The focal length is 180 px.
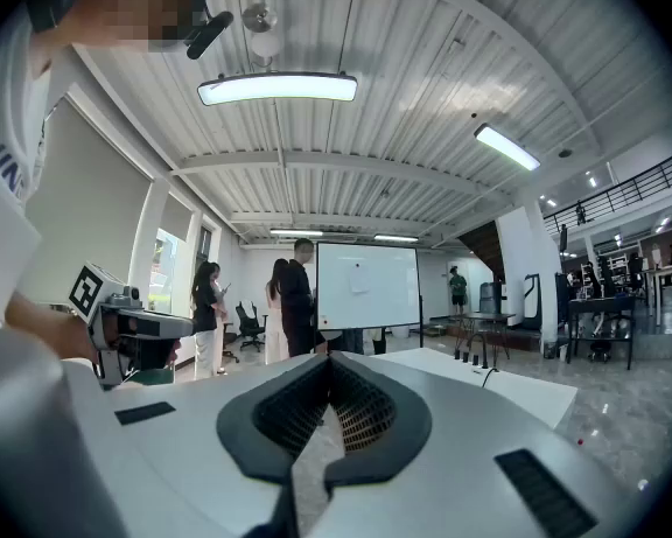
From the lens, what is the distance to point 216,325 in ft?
6.52

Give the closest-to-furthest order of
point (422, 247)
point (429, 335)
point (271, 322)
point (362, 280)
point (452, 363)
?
point (452, 363) < point (362, 280) < point (271, 322) < point (429, 335) < point (422, 247)

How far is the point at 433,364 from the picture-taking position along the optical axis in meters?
1.31

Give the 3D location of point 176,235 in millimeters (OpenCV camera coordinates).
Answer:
(-2573, -531, 2228)

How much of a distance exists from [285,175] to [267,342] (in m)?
2.20

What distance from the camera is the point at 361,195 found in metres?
3.04

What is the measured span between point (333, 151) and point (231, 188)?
1870 mm

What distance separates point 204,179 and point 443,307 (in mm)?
6951

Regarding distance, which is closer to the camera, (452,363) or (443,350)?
(452,363)

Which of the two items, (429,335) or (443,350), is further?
(429,335)

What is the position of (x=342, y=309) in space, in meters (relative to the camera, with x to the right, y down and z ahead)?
(0.066, 0.417, 1.772)

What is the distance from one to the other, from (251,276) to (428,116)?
497.5 cm

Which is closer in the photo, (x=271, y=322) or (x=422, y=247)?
(x=271, y=322)

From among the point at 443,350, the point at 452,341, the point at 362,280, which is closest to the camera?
the point at 362,280

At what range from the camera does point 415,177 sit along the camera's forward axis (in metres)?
2.20

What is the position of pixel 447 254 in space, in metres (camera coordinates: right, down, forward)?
(3.811, -0.459, 5.467)

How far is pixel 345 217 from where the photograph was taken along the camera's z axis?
3.83 metres

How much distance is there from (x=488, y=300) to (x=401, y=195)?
3855 millimetres

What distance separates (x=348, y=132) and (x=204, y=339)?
3009mm

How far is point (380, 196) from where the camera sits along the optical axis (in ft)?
10.03

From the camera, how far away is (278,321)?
214.2cm

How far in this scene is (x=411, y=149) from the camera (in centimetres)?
190.1

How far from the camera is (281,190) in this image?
2823mm
